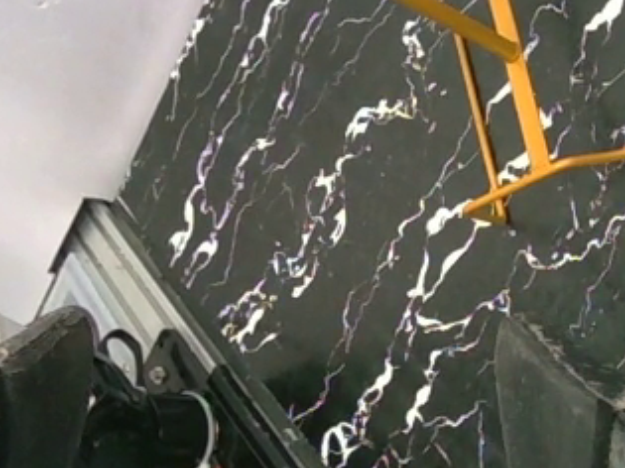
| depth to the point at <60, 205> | 33.8 in. |
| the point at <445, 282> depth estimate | 21.3 in. |
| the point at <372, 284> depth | 23.1 in. |
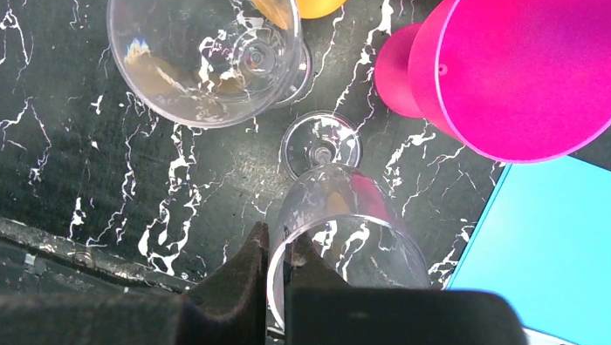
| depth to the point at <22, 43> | 11.9 in. |
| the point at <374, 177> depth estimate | 13.0 in. |
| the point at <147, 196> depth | 13.1 in. |
